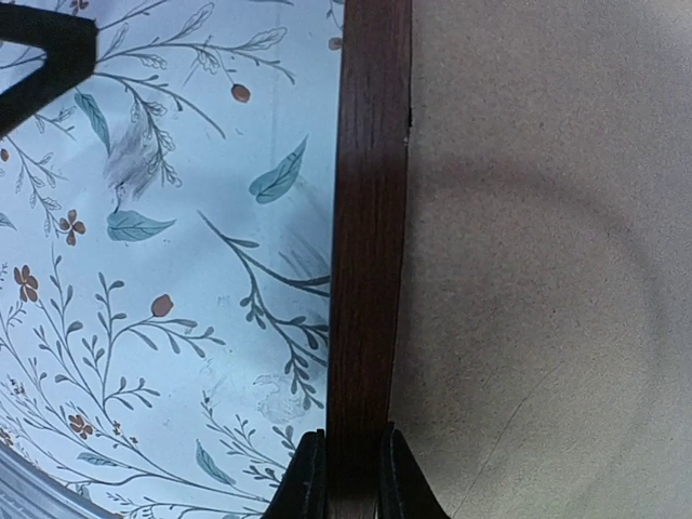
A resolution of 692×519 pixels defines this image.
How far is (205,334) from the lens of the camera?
131mm

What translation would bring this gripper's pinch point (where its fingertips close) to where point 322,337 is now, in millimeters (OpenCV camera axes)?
(-10, -23, 37)

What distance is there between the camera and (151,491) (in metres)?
0.148

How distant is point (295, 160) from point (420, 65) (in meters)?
0.053

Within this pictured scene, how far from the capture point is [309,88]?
116mm

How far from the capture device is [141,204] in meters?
0.123

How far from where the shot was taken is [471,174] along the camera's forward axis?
11.3cm

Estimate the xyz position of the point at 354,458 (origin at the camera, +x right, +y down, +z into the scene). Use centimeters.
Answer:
(0.2, 4.8, 7.9)

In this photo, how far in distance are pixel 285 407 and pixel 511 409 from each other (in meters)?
0.088

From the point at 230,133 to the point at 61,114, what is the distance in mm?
85

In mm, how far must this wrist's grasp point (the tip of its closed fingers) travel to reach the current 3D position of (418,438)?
45

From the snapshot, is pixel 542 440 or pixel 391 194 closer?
pixel 391 194

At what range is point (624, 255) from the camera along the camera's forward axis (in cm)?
11.5

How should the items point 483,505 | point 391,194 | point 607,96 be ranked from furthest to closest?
point 483,505 > point 607,96 > point 391,194

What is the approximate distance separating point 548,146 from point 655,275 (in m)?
0.074

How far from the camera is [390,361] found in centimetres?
8.4

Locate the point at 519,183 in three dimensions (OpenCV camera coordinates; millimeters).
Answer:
(58, -25, 113)

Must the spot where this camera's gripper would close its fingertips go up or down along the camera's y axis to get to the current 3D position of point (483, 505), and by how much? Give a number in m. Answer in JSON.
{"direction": "down", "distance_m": 0.058}

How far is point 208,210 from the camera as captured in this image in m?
0.123

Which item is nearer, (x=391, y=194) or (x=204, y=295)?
(x=391, y=194)

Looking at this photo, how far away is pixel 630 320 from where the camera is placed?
11.8cm

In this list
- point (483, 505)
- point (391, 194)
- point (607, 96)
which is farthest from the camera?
point (483, 505)

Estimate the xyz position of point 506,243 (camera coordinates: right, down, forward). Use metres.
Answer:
(0.053, -0.005, 0.116)

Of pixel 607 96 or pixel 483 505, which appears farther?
pixel 483 505

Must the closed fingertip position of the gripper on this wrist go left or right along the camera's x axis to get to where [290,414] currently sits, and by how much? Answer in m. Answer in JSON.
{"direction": "left", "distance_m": 0.024}

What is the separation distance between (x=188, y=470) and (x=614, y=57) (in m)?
0.259

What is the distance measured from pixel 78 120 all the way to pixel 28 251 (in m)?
0.066
